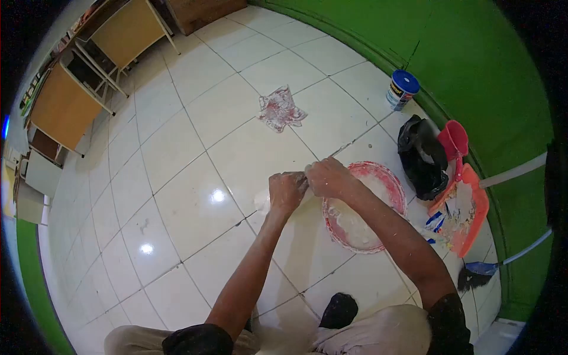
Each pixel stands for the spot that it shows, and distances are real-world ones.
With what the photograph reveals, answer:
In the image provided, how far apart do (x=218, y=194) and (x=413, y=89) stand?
2.647 ft

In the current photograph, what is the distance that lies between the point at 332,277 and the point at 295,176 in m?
0.332

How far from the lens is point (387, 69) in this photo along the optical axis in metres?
0.630

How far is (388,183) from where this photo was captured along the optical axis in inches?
21.10

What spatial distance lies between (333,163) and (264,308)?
491mm

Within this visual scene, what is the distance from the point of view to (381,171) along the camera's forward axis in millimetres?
541

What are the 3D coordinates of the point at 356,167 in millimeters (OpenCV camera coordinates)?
(242, -55, 556)

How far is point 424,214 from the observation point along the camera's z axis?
1.604 feet

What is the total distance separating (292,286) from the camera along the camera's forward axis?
0.494 m

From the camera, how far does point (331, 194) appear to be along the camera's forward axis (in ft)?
1.218

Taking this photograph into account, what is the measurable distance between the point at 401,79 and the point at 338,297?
781mm

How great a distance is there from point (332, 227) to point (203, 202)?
424 mm

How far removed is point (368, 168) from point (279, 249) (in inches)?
15.24

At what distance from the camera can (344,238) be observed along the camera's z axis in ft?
1.667

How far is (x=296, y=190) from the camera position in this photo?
0.427 metres

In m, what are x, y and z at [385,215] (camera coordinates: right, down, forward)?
(0.198, 0.059, 0.304)

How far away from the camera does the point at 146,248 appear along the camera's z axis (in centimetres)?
55.1

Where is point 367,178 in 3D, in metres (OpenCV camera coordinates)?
(0.282, -0.020, 0.554)

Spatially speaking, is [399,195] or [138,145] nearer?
[399,195]
